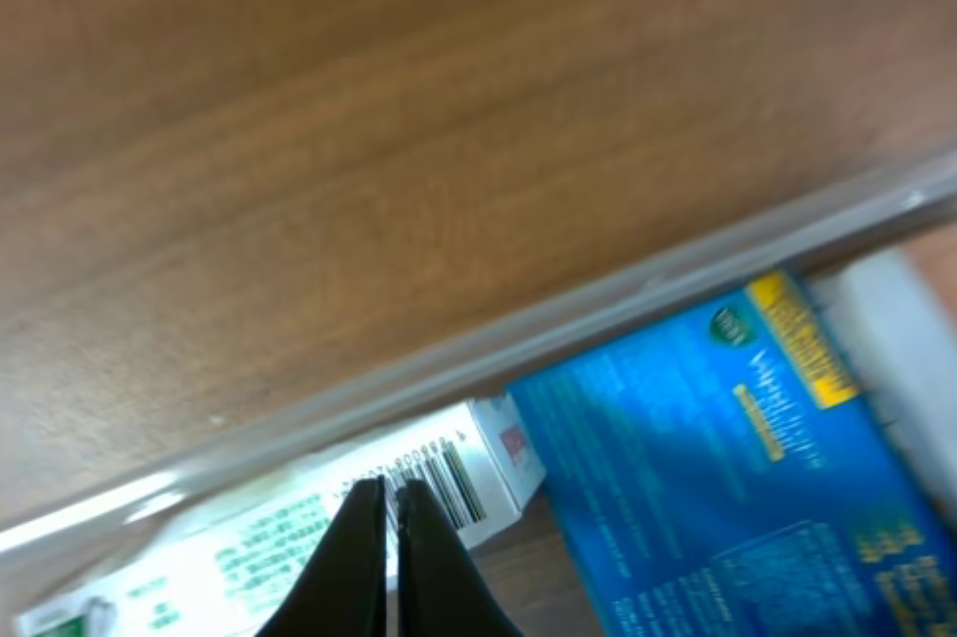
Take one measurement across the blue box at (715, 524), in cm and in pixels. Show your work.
Real size ≈ 7.6 cm
Opposite edges: (585, 580), (891, 450)
Size in the image = √((891 − 585)² + (580 − 450)²) = 332 px
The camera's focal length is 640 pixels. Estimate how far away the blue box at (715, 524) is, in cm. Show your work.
Distance = focal length × real size ÷ size in the image = 640 × 7.6 ÷ 332 = 14.7 cm
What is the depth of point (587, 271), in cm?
20.0
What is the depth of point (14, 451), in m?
0.21
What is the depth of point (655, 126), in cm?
20.7
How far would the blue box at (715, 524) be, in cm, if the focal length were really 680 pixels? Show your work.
Distance = focal length × real size ÷ size in the image = 680 × 7.6 ÷ 332 = 15.6 cm
